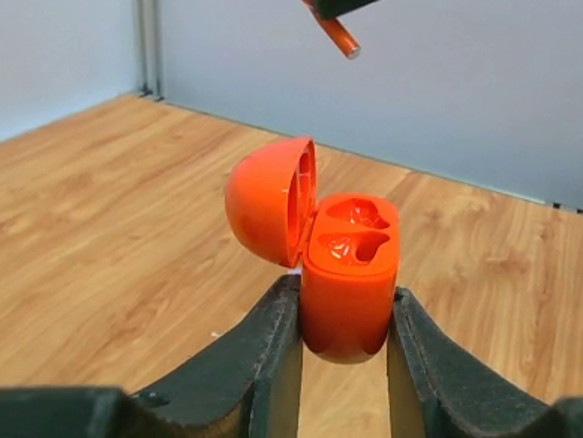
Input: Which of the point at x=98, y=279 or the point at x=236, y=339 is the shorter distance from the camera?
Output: point at x=236, y=339
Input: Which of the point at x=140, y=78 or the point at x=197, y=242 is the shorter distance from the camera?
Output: point at x=197, y=242
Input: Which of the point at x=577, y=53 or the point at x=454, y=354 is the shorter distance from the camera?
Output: point at x=454, y=354
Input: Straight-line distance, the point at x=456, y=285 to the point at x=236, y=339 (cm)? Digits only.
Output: 45.6
